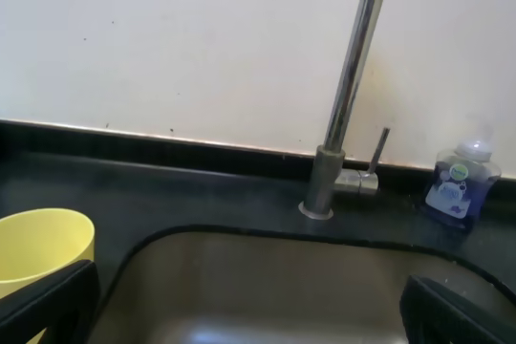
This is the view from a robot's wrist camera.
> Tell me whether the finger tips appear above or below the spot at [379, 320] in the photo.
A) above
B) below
A
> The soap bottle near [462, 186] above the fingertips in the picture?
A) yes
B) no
A
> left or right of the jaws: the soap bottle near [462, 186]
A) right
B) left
A
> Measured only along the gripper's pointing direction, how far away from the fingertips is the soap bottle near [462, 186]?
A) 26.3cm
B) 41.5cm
A
